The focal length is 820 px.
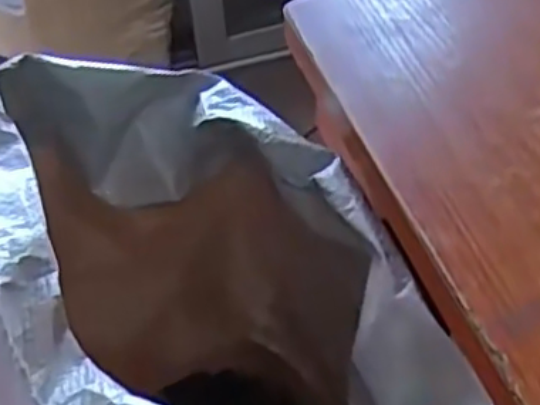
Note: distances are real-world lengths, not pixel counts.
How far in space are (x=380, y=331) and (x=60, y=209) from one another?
11.94 inches

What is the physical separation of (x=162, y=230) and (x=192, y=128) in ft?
0.413

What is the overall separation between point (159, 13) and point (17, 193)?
898mm

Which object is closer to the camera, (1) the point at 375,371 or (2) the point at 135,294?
(1) the point at 375,371

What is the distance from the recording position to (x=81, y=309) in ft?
2.517

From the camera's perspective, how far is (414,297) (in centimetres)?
50.2

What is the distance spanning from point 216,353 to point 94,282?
0.808 feet

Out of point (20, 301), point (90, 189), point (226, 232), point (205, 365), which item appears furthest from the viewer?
point (205, 365)

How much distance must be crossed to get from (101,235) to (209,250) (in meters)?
0.098

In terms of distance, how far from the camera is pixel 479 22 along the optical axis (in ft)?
1.866

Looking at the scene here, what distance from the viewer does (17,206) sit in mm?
494

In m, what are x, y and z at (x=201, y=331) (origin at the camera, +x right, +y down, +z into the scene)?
(-0.076, 0.140, 0.911)

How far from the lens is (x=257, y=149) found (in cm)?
58.1

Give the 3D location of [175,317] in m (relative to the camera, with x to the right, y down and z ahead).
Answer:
(-0.103, 0.123, 0.896)

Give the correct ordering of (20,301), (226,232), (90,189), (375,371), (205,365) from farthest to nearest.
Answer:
1. (205,365)
2. (226,232)
3. (90,189)
4. (375,371)
5. (20,301)

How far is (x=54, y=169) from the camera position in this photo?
0.658 meters

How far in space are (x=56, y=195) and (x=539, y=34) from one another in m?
0.395

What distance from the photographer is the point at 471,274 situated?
431mm

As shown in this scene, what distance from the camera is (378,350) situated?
0.529 metres

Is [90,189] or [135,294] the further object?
[135,294]

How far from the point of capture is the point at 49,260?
48.1 centimetres

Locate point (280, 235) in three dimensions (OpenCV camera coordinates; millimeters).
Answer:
(9, 28, 716)

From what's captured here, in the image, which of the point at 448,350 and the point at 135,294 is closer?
the point at 448,350
